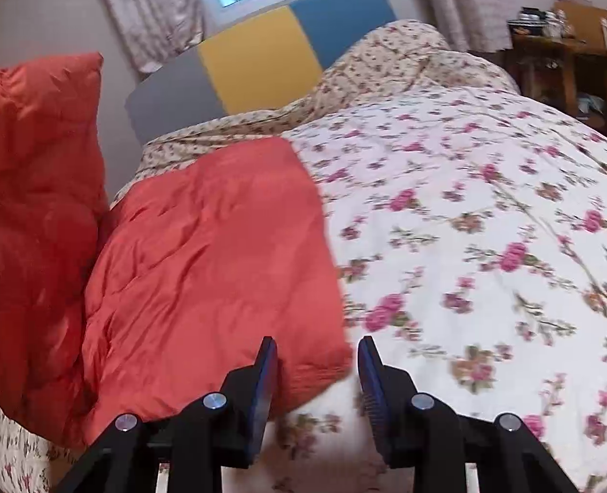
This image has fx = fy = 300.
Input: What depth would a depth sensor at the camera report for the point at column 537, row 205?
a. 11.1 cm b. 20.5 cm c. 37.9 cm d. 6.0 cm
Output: b
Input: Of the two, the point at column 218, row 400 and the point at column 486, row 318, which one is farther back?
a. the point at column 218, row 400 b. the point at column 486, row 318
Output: b
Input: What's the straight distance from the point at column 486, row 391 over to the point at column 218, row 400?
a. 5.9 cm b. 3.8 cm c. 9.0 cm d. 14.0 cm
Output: d
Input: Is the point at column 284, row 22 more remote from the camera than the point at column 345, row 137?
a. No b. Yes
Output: b
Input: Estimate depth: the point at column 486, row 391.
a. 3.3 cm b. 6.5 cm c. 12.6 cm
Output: c
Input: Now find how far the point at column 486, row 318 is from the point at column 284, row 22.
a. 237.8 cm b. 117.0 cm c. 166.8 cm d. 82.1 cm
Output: b
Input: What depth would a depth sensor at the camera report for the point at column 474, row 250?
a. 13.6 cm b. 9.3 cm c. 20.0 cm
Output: c
